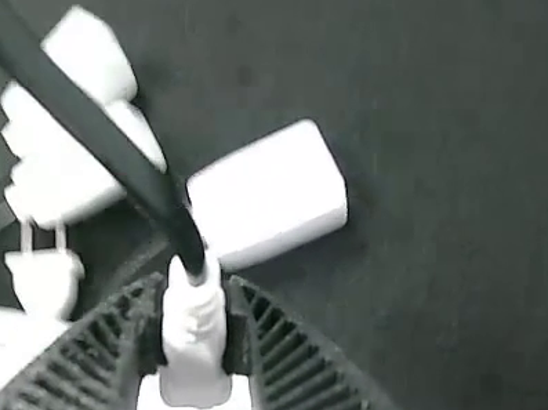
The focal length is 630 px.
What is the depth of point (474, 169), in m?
0.212
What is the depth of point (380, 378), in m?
0.190
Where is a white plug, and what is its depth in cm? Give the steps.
Pixel: (196, 381)
Edge pixels: (161, 334), (225, 329)
Span in pixels = sqrt((225 - 161)**2 + (334 - 329)**2) = 64 px
Actual span ~ 1.2 cm
Depth = focal length * actual span / span in pixels = 630 * 1.2 / 64 = 11.8 cm
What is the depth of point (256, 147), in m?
0.211
